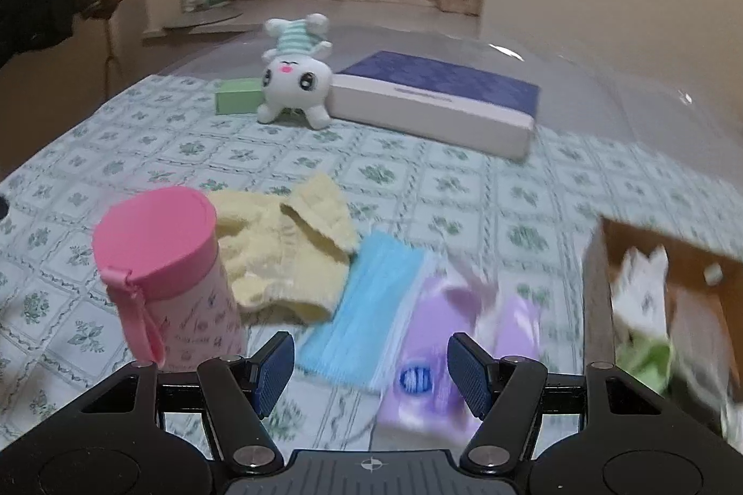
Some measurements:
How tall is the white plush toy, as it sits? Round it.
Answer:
16 cm.
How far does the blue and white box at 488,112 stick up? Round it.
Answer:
6 cm.
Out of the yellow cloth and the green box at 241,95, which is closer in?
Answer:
The yellow cloth.
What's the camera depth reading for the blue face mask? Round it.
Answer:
33 cm.
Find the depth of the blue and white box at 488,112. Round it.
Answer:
57 cm.
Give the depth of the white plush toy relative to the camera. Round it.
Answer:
59 cm.
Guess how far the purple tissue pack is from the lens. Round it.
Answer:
23 cm.
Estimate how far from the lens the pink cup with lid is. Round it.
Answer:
22 cm.
